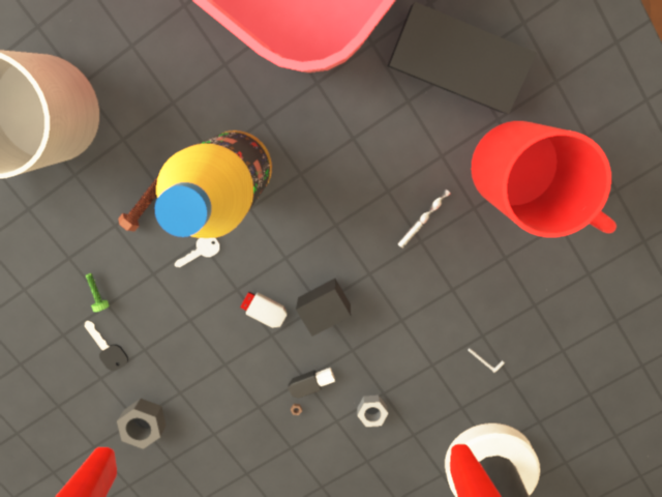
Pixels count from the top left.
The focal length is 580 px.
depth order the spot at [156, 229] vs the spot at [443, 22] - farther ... The spot at [156, 229].
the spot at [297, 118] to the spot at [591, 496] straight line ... 48.2 centimeters.
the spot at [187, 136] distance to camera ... 50.8 centimeters.
